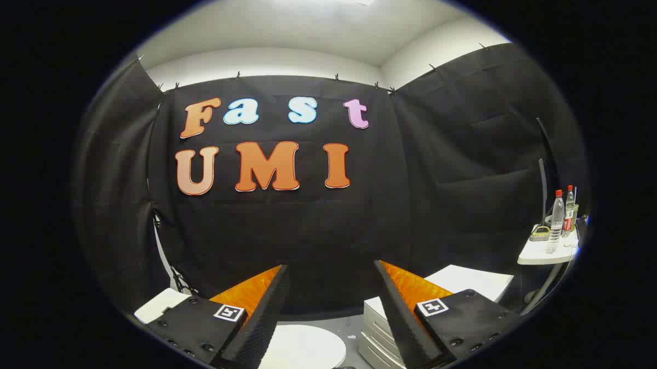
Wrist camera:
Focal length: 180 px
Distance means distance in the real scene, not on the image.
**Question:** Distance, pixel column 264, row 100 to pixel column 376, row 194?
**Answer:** 1123 mm

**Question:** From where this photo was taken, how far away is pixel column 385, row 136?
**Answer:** Maybe 1316 mm.

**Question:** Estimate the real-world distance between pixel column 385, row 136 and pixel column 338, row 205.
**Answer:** My estimate is 718 mm.

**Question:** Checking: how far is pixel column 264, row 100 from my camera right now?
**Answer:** Looks like 1112 mm.

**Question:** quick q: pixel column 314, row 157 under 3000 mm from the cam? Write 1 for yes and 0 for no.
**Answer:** 1

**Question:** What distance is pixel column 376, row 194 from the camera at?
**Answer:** Its depth is about 1228 mm.

